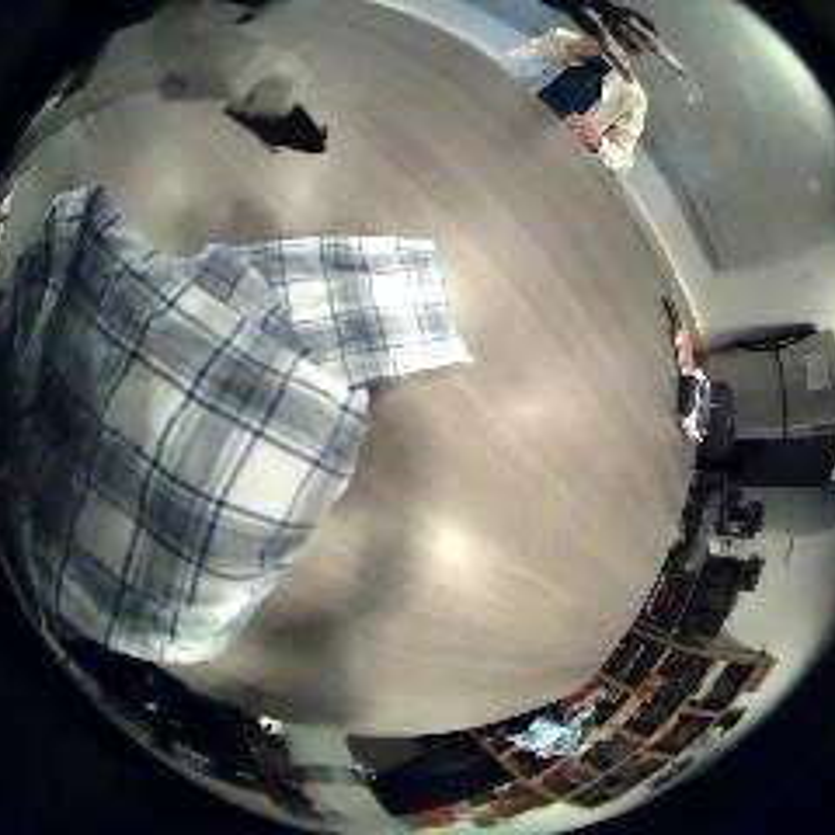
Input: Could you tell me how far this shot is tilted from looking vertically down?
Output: Approx. 21°.
